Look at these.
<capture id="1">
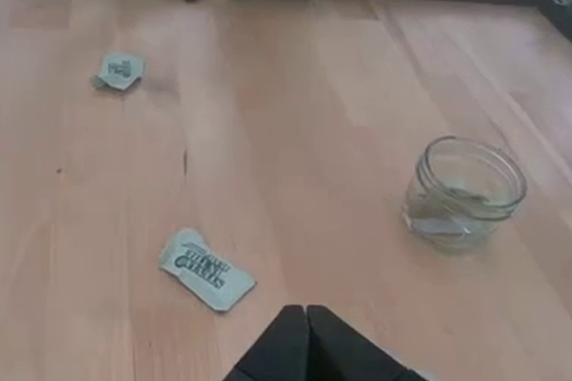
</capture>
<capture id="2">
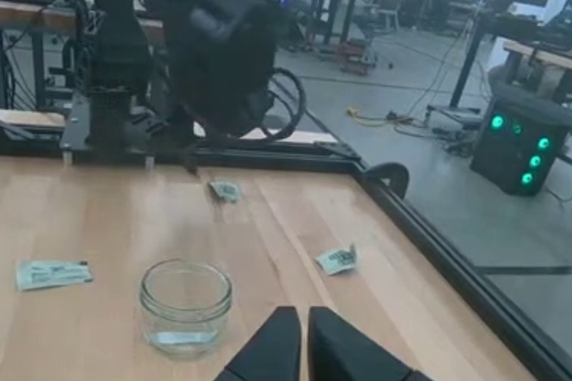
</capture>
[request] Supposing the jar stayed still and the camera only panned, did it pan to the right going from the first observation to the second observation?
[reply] Yes.
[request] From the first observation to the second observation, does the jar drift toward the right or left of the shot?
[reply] Left.
